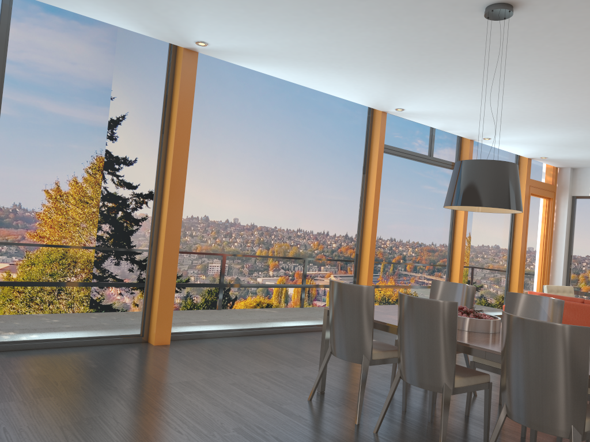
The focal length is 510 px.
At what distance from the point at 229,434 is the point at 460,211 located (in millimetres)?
6531

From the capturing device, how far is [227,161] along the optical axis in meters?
6.00

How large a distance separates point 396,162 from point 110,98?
4.36m

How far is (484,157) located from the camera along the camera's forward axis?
9.32 metres

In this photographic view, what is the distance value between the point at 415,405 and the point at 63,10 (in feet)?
15.6

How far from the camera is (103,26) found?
508 cm

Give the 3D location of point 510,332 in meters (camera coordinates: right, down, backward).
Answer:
(1.17, 0.64, -2.79)

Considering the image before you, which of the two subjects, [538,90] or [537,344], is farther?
[538,90]

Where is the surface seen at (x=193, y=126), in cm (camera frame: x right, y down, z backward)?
(-114, -100, -572)

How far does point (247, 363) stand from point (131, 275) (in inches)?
60.4

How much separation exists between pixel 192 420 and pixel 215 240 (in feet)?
9.14

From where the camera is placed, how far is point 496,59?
494cm

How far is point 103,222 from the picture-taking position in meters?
5.14

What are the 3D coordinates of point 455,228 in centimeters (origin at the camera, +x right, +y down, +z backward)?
(275, 21, -875)

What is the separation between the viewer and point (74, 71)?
4.92 m

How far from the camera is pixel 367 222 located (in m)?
7.33

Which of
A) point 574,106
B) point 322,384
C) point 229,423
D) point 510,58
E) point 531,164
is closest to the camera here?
point 229,423

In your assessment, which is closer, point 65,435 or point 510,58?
point 65,435

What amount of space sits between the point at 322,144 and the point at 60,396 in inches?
176

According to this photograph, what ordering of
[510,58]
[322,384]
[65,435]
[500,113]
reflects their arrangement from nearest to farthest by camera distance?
[65,435], [322,384], [510,58], [500,113]

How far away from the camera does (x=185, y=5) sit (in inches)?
171

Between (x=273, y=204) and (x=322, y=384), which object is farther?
(x=273, y=204)

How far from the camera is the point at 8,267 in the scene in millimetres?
4633
